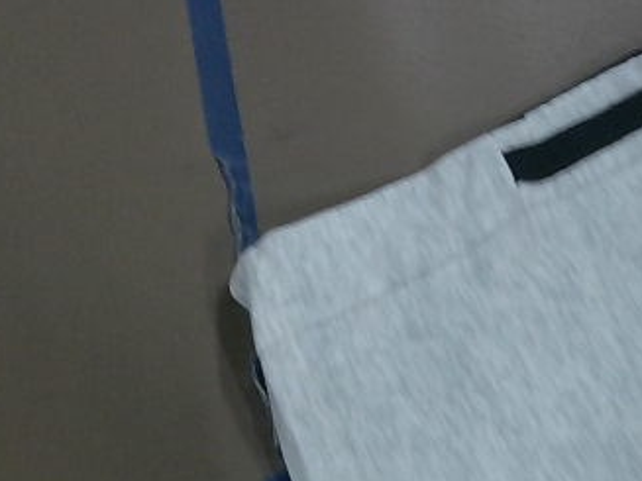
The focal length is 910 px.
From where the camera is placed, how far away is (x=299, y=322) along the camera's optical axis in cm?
25.2

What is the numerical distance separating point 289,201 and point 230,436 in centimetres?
6.9

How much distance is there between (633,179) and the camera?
0.283 metres

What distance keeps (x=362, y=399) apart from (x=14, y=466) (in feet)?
0.302

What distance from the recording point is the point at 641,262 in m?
0.277

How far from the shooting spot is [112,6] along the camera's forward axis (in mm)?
275

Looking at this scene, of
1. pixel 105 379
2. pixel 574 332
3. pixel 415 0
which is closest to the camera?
pixel 105 379

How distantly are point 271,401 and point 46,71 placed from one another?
0.372ft

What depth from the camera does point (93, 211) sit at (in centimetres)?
25.9

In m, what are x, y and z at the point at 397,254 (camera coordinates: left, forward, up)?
(-0.022, 0.262, -0.004)

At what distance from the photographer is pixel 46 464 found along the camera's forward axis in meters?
0.240

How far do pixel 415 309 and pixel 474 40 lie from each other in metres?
0.091

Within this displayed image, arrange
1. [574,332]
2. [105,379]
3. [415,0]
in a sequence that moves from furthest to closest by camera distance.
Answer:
[415,0] → [574,332] → [105,379]

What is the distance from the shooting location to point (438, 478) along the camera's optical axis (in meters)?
0.249

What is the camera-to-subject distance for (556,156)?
27.9 cm

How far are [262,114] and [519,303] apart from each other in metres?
0.094

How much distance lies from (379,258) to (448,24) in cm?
8.2

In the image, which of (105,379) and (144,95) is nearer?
(105,379)

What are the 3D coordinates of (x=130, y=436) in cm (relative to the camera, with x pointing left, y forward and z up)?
(5.0, 24.4, -5.2)

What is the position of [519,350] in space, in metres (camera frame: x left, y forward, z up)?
(-0.058, 0.263, -0.032)

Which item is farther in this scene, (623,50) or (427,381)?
(623,50)

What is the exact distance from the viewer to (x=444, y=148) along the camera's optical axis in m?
0.279
